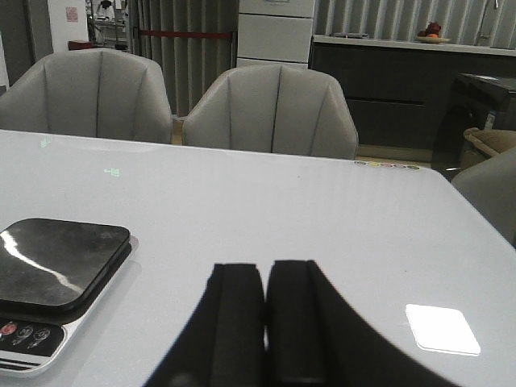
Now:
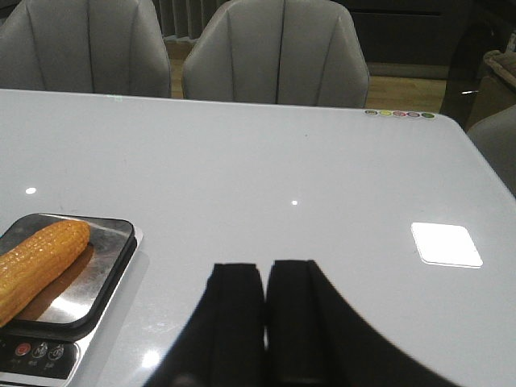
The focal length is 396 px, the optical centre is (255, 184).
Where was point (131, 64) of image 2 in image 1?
[135, 118]
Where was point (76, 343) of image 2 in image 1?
[63, 326]
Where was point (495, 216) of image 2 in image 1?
[481, 247]
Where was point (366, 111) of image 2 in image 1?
[355, 162]
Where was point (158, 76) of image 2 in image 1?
[160, 129]
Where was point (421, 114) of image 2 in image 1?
[407, 166]
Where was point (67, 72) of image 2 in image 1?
[73, 125]
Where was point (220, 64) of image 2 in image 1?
[219, 121]
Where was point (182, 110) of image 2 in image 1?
[181, 153]
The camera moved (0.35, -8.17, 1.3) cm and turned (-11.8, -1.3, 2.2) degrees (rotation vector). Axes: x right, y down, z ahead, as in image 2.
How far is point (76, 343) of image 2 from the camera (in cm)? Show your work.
Match in image 1: (63, 326)
Lens distortion: small
With the camera's turn undone = (63, 326) rotated by (11.8, 1.3, -2.2) degrees = (87, 245)
Disparity in y = 245 - 343 = -98 px
Pixels from centre = 245 - 184 = 61 px
Depth = (focal length * move down - pixels from centre * move ahead) / disparity = (396 * (-8.17) - 61 * 1.3) / (-98) = (-3235.32 - 79.3) / (-98) = -3314.62 / (-98) = 33.8 cm
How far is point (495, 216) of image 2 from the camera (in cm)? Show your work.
Match in image 1: (481, 247)
Lens distortion: small
With the camera's turn undone = (481, 247) rotated by (11.8, 1.3, -2.2) degrees = (492, 156)
Disparity in y = 156 - 216 = -60 px
Pixels from centre = 156 - 184 = -28 px
Depth = (focal length * move down - pixels from centre * move ahead) / disparity = (396 * (-8.17) - (-28) * 1.3) / (-60) = (-3235.32 - (-36.4)) / (-60) = -3198.92 / (-60) = 53.3 cm
